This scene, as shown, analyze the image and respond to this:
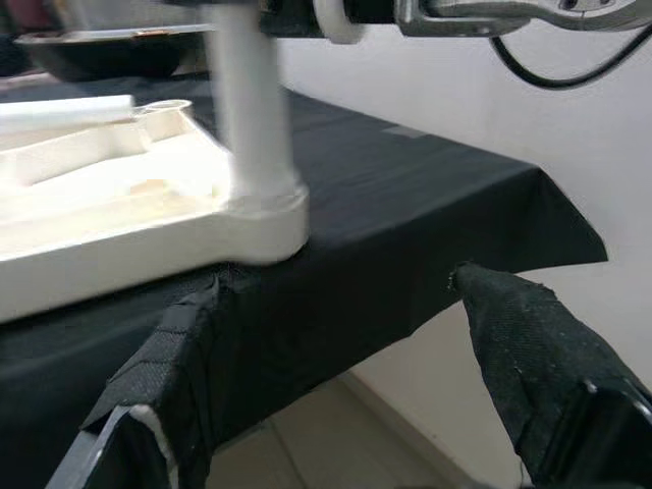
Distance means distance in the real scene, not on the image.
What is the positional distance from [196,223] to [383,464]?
0.752 m

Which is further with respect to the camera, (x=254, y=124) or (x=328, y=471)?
(x=328, y=471)

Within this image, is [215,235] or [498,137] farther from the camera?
[498,137]

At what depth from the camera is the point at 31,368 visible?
0.205m

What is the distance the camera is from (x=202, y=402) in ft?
0.248

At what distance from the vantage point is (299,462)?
2.691ft

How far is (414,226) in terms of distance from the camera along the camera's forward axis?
0.335 meters

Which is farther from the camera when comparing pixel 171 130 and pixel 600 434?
pixel 171 130

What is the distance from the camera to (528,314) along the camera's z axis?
0.074m

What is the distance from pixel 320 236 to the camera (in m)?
0.310

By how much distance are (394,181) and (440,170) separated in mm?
57

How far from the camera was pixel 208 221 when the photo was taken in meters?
0.255

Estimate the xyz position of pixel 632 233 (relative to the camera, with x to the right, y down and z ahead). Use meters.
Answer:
(0.285, -0.010, 0.385)

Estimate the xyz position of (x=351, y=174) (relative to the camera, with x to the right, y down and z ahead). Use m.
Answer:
(0.022, -0.071, 0.418)

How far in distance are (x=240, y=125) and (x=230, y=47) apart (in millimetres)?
42

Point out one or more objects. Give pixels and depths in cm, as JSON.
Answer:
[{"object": "corner socket", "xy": [259, 218], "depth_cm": 25.6}]

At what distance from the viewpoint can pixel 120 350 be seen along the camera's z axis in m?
0.222

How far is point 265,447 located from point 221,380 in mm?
847
